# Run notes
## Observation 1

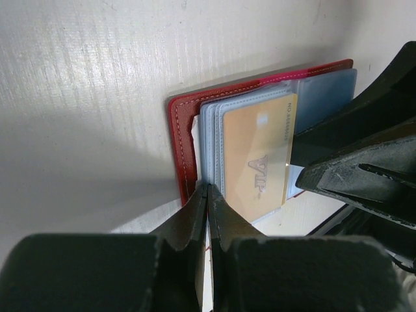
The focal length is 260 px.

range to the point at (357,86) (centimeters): 24.8
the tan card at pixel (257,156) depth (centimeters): 15.5
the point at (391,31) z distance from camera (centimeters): 26.1
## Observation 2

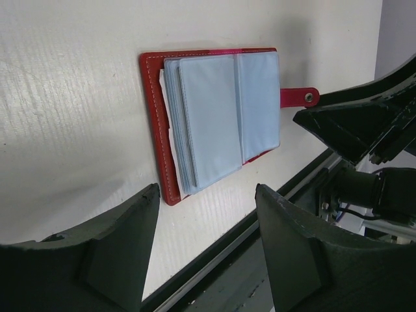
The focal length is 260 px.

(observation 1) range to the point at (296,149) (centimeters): 17.5
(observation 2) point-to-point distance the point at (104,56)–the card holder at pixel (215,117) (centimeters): 8.6
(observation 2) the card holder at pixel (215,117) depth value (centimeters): 19.2
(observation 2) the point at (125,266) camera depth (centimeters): 9.0
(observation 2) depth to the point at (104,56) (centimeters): 13.5
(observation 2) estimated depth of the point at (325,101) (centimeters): 30.5
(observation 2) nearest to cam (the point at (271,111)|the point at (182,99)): point at (182,99)
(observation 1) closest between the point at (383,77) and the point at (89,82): point at (89,82)
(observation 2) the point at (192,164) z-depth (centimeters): 18.3
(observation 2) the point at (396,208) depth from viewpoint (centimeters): 38.0
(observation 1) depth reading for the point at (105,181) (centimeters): 11.2
